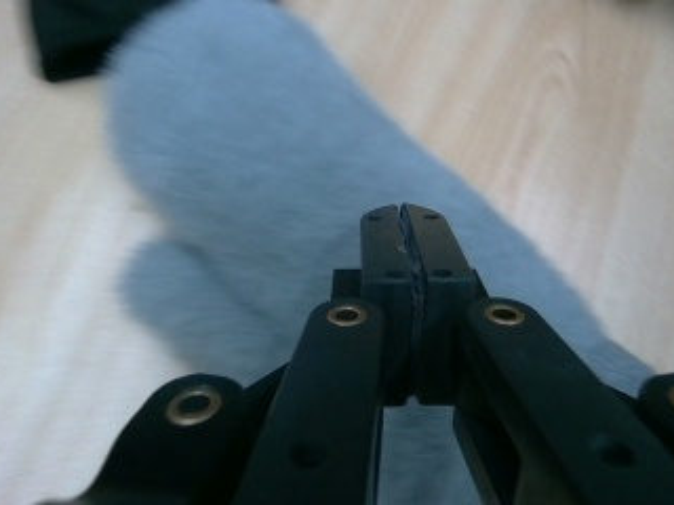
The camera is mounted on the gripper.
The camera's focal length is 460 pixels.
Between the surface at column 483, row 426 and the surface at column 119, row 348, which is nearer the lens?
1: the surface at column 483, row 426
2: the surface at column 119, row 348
1

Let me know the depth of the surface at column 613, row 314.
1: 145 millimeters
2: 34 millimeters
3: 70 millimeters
1

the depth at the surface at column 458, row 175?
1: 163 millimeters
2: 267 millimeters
1

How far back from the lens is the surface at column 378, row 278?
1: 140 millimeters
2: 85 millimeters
2

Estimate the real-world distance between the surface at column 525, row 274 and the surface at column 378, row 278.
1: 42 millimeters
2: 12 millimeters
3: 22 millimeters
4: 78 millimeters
4

